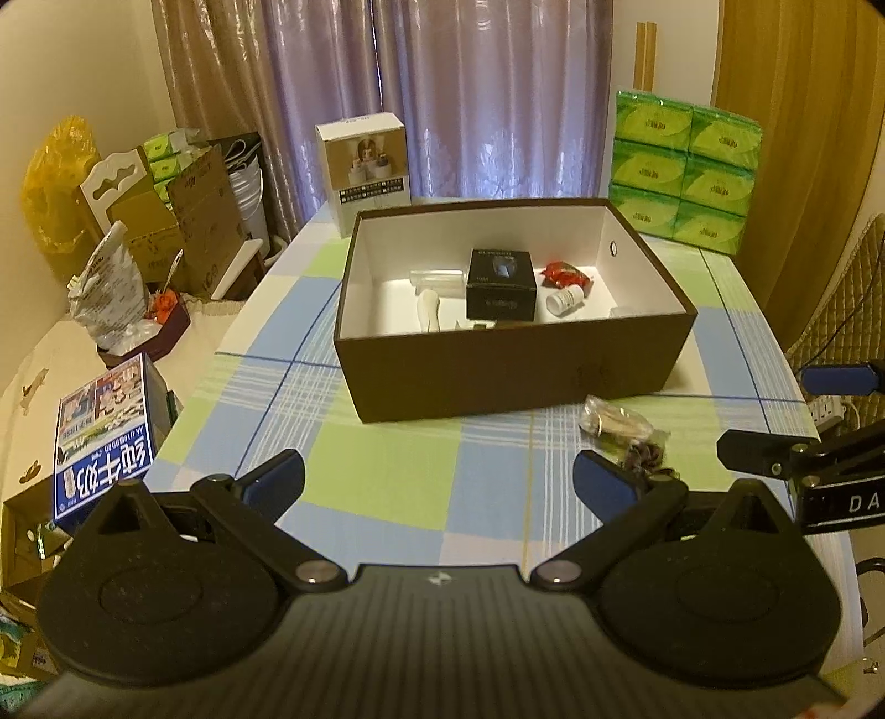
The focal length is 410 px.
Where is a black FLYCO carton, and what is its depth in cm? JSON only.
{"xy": [502, 288], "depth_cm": 45.2}
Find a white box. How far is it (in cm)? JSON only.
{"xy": [364, 158], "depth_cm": 59.8}
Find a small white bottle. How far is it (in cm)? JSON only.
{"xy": [567, 298], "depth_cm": 50.6}
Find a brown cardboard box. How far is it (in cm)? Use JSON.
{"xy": [401, 373], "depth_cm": 36.8}
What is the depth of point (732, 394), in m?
0.408
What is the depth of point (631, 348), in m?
0.365
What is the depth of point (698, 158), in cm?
52.7
